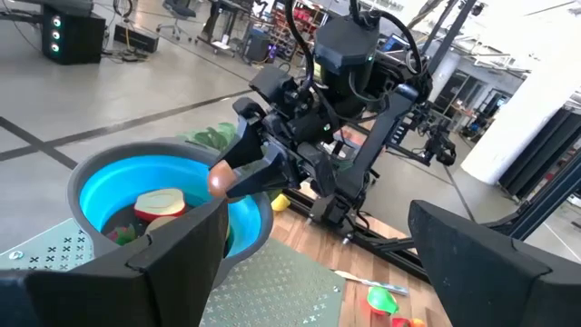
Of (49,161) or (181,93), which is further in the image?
(181,93)

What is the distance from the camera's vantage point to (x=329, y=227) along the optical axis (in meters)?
0.763

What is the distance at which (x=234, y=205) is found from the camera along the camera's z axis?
0.377 meters

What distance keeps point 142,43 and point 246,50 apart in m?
1.864

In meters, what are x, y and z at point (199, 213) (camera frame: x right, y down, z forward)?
(-0.029, 0.015, 0.091)

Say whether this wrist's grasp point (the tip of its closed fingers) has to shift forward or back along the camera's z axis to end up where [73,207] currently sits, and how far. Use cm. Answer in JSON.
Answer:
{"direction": "forward", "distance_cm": 12.6}

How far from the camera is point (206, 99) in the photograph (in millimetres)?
3659

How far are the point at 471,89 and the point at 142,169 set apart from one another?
5.786 meters

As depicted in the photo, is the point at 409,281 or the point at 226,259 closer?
the point at 226,259

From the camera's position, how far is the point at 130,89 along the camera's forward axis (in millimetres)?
3047

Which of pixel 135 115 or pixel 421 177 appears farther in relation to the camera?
pixel 421 177

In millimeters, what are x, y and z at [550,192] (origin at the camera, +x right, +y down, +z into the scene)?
(532, 54, 599)

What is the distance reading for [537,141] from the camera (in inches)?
173.56

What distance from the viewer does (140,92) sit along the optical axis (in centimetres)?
310.6

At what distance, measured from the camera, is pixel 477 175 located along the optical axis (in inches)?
195.01

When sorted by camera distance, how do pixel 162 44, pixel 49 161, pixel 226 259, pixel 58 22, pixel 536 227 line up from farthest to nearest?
pixel 162 44 > pixel 58 22 > pixel 49 161 > pixel 536 227 > pixel 226 259

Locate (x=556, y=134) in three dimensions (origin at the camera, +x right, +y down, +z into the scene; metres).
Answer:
(3.864, -0.452, 4.245)

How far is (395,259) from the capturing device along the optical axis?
0.752 meters

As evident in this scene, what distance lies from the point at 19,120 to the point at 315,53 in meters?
2.507

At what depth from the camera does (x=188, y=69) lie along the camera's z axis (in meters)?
4.395

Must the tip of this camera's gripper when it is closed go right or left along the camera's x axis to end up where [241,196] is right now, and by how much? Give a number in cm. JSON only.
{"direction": "left", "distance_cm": 6.6}

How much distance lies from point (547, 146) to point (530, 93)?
835 mm

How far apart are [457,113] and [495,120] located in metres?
0.604

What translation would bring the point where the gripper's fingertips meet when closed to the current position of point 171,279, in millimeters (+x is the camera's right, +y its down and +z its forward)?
(-38, 7, -43)

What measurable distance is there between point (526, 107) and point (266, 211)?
5.411 metres

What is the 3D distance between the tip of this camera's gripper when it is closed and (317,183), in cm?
18.9

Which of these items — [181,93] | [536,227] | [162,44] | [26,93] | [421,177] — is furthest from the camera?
[162,44]
